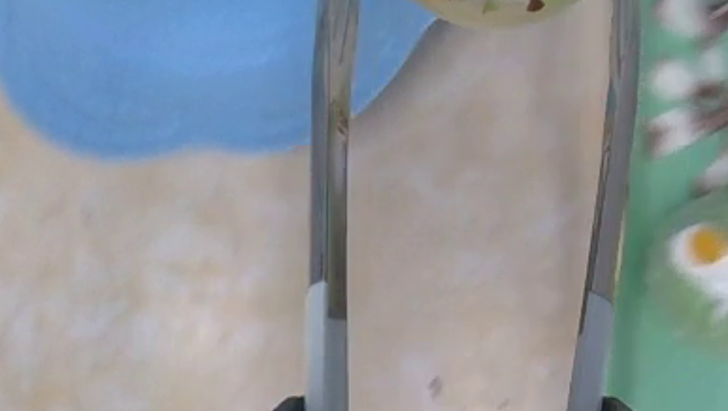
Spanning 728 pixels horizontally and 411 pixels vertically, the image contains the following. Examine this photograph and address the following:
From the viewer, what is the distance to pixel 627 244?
0.272 m

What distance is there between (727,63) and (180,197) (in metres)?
0.207

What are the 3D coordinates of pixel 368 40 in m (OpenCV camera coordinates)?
(0.003, -0.057, 0.297)

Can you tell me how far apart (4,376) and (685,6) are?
0.300 metres

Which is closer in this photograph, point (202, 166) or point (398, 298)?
point (398, 298)

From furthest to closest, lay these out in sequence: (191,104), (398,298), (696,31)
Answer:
1. (191,104)
2. (398,298)
3. (696,31)

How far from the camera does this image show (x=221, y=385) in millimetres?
319

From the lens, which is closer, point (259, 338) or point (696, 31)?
point (696, 31)

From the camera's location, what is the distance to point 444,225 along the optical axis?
0.296 meters

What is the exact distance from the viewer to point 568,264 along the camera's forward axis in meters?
0.280

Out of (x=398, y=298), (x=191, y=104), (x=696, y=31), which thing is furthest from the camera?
(x=191, y=104)

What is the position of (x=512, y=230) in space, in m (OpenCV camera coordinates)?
(0.053, 0.009, 0.288)

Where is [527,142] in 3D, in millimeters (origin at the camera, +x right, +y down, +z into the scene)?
(58, -22, 289)

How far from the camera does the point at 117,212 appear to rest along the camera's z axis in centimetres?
33.9

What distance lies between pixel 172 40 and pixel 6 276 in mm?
119

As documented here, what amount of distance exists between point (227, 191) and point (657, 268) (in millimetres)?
165

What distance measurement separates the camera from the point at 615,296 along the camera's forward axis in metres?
0.264

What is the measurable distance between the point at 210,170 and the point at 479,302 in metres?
0.116

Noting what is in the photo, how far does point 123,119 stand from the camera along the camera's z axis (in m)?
0.327

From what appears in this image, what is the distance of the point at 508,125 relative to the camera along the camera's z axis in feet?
0.956

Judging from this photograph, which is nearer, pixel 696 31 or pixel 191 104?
pixel 696 31

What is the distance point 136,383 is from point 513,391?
15.0cm

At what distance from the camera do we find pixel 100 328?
338 millimetres
